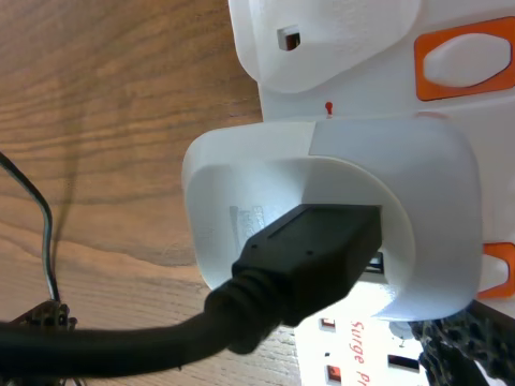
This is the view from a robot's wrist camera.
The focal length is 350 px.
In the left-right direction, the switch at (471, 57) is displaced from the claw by 56 mm right.
